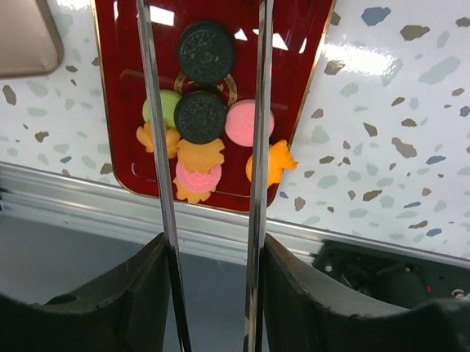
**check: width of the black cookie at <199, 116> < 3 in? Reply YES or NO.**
YES

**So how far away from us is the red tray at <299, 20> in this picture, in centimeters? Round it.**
Close to 23 cm.

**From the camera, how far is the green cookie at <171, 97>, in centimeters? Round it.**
28 cm, roughly.

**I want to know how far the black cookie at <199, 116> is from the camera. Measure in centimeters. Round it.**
Around 28 cm.

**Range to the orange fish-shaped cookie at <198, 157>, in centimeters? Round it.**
Looks like 30 cm.

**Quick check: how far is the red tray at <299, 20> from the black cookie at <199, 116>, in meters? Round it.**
Best guess: 0.11 m.

